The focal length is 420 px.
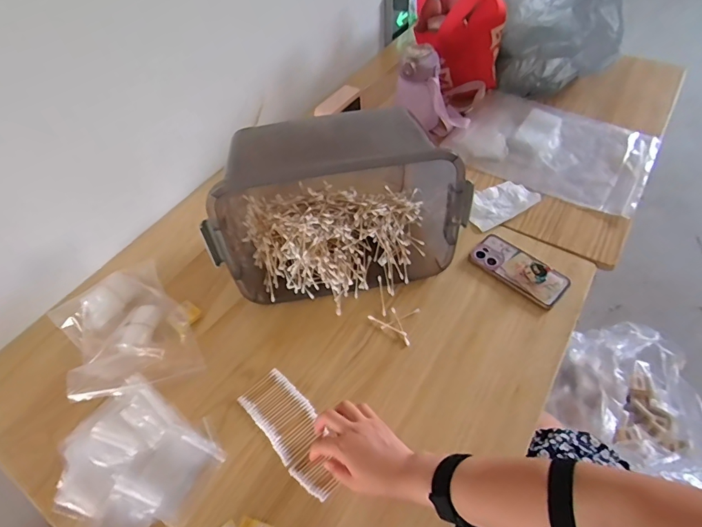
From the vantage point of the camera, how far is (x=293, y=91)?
1.068m

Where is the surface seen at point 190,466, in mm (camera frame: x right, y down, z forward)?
(-217, 275, 567)

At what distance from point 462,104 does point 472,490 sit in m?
0.940

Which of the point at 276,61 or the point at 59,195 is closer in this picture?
the point at 59,195

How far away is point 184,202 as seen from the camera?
0.873 m

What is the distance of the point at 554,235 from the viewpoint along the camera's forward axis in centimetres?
79.9

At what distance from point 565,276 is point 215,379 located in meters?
0.612

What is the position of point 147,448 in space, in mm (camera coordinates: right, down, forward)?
(-277, 250, 569)

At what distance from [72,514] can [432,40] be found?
117.8cm

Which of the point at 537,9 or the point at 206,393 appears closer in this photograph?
the point at 206,393

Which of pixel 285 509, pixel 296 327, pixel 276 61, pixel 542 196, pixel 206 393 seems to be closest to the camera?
pixel 285 509

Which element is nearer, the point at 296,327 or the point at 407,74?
the point at 296,327

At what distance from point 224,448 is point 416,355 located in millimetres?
312

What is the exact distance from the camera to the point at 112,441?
57.0 cm

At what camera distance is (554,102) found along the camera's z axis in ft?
3.682

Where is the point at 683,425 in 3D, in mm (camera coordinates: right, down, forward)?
(802, 392, 1013)

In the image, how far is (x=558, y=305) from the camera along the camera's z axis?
684mm

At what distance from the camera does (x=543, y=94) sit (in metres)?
1.101

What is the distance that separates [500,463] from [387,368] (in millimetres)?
267

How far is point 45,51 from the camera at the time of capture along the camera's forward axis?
66.5 centimetres

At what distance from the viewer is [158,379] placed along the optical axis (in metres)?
0.636

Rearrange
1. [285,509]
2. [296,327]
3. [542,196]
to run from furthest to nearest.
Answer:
[542,196] > [296,327] > [285,509]

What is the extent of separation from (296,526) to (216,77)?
844mm
